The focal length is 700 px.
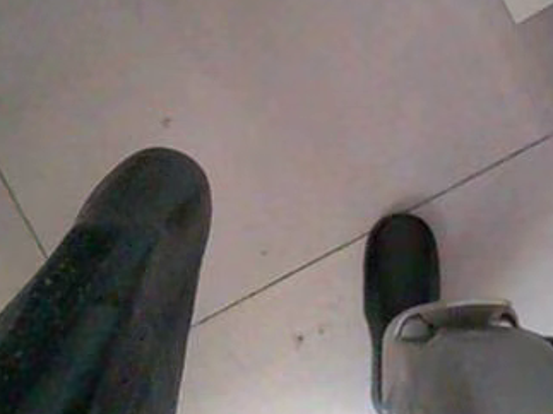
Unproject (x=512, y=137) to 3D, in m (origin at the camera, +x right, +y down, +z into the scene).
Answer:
(0.210, -0.061, 0.601)

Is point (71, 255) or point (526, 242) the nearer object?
point (71, 255)

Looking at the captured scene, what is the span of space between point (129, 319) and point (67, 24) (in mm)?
608

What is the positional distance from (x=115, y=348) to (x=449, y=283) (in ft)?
1.932

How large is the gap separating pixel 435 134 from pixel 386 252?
0.113 metres

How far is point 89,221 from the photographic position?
0.081m

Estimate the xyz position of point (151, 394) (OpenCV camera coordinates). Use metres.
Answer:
(-0.013, 0.020, 0.077)

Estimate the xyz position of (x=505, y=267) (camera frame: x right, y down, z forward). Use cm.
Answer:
(20.9, 5.6, 62.4)

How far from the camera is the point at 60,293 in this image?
6.9 centimetres

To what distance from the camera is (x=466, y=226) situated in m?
0.618

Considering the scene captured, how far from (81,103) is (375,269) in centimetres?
29.9

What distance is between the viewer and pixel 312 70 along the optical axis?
2.004ft

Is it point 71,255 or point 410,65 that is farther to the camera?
point 410,65

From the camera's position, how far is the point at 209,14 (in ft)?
2.017

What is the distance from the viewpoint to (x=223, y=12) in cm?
61.3

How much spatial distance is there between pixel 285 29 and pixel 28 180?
0.871ft

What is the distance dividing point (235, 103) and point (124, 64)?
10.4 cm

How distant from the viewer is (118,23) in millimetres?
622

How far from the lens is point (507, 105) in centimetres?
59.7

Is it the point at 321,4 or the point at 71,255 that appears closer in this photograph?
the point at 71,255

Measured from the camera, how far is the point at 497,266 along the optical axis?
62.4 centimetres
